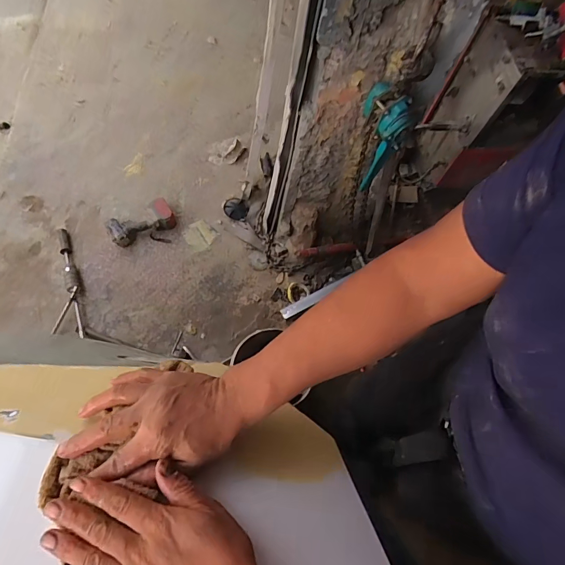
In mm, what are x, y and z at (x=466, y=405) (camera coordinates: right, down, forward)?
(192, 129, 406)

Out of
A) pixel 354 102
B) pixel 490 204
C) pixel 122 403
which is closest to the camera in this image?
pixel 490 204

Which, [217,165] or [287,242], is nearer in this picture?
[287,242]

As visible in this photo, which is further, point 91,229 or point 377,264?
point 91,229

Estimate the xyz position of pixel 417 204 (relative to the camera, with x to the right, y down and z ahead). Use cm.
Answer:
(62.5, -35.9, 179.7)

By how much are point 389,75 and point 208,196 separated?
3.328ft

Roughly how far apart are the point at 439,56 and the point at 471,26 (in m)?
0.09

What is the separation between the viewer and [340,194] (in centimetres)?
144.6

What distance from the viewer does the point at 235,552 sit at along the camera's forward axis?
0.33 metres

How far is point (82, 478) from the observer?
1.220 feet

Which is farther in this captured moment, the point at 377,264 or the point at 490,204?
the point at 377,264

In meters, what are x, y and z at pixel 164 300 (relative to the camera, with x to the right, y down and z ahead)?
(-0.459, 0.072, 1.512)

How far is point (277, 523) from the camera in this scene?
477mm

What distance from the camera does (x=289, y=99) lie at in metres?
1.09

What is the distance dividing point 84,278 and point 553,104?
193.0cm

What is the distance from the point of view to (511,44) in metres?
1.33

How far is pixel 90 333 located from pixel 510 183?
141.3 centimetres

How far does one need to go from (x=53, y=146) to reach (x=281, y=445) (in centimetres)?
180.9

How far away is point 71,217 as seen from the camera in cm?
161.1

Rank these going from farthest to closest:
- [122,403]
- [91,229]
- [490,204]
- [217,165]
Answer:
[217,165] > [91,229] > [122,403] > [490,204]

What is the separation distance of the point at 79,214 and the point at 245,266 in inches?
28.57

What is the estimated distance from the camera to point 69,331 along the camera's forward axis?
1.35 m

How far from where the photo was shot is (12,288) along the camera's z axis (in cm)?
144.9
